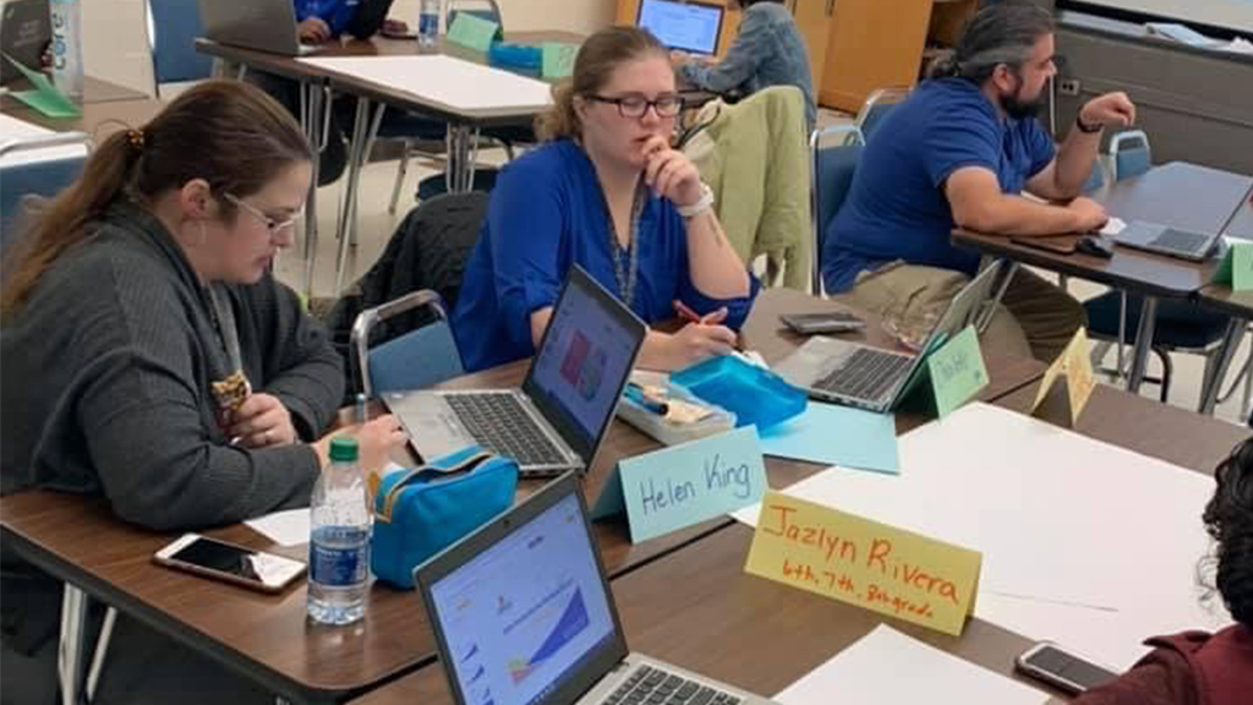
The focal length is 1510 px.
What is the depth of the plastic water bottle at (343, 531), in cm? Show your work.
Edges: (344, 435), (337, 626)
Real size: about 18.3 cm
Apparent size = sqrt((344 - 337)^2 + (626 - 435)^2) = 191 px
Distance = focal length * real size / apparent size = 1510 * 18.3 / 191 = 144.7 cm
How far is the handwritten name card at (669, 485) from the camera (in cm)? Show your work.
Edges: (591, 513), (764, 462)
Real size: about 21.2 cm
Apparent size = sqrt((764 - 591)^2 + (513 - 462)^2) = 180 px
Distance = focal length * real size / apparent size = 1510 * 21.2 / 180 = 177.8 cm
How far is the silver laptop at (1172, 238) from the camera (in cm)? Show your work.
Edges: (1118, 232), (1216, 251)
Real size: about 21.5 cm
Apparent size = sqrt((1216 - 1118)^2 + (251 - 232)^2) = 100 px
Distance = focal length * real size / apparent size = 1510 * 21.5 / 100 = 324.6 cm
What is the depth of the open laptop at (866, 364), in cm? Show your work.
Edges: (774, 367), (996, 275)
Real size: about 36.4 cm
Apparent size = sqrt((996 - 774)^2 + (367 - 275)^2) = 240 px
Distance = focal length * real size / apparent size = 1510 * 36.4 / 240 = 229.0 cm
